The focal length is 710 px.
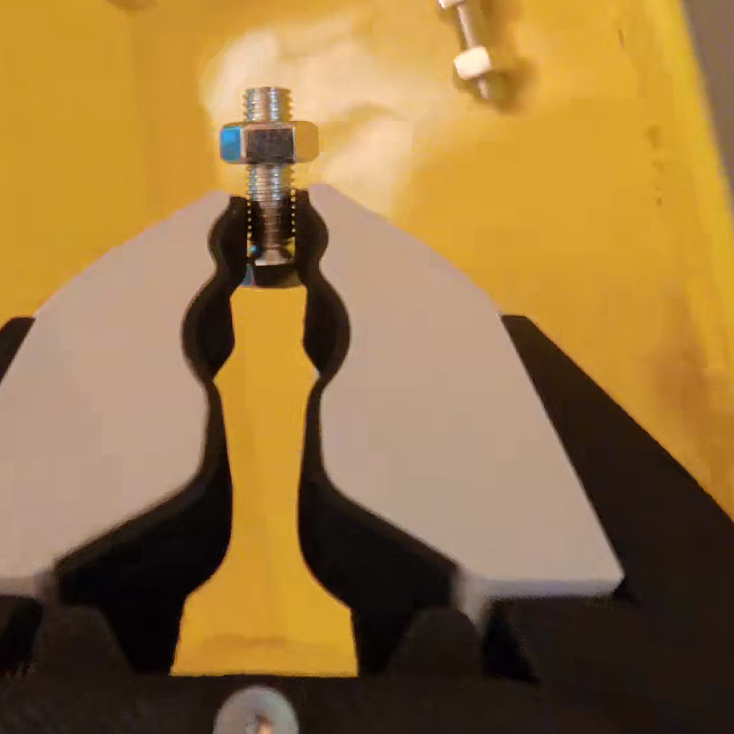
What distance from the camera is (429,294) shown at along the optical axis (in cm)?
10.0

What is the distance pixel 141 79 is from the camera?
0.278 meters

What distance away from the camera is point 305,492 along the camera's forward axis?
0.252 feet

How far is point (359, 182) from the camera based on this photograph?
0.795 ft

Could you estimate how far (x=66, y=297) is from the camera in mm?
93

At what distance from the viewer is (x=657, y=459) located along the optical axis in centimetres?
8.3

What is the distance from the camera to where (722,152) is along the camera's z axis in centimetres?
19.9

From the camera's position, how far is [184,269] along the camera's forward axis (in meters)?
0.100

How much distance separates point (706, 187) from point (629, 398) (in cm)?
11.3

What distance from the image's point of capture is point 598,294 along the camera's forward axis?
0.703 feet

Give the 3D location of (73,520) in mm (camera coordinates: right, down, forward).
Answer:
(-29, 14, 69)

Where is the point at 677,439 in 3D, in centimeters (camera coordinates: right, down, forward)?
(8.1, 1.6, 21.1)

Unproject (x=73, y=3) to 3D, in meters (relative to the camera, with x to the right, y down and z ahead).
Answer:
(-0.119, -0.148, 0.253)

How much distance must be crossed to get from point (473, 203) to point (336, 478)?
0.167 metres
